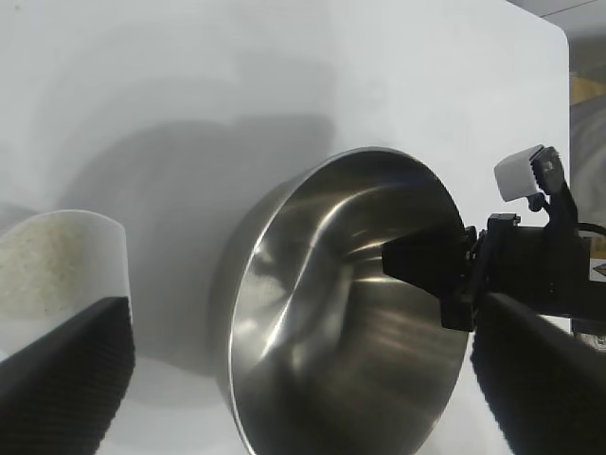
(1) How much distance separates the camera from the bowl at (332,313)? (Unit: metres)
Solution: Looks like 0.444 metres.
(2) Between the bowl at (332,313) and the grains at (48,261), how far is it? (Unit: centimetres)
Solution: Best guess: 24.0 centimetres.
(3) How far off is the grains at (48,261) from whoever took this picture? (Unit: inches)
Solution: 11.7 inches, roughly.
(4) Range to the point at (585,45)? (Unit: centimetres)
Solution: It's roughly 81.1 centimetres from the lens.
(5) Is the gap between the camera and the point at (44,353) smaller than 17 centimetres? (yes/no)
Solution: yes
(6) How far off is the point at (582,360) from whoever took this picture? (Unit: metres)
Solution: Close to 0.088 metres.
